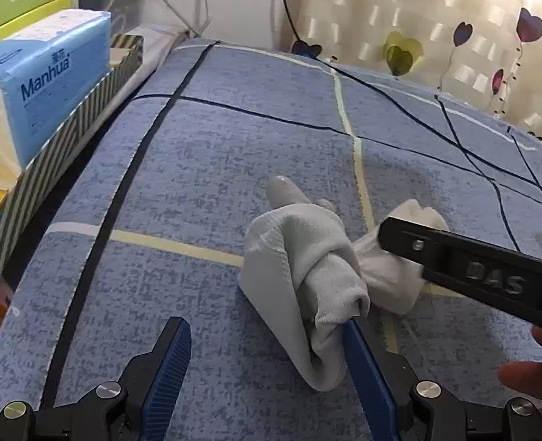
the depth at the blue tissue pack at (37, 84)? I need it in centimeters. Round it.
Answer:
I'd say 15 cm.
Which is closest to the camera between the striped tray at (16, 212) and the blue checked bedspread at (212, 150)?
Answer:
The closer one is the striped tray.
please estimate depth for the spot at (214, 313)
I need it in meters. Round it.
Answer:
0.15 m or so.
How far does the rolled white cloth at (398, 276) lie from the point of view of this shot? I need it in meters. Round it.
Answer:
Estimated at 0.17 m.
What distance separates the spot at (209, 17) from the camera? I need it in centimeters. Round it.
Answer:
Around 47 cm.
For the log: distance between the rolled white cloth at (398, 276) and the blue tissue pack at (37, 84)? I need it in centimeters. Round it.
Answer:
About 23 cm apart.
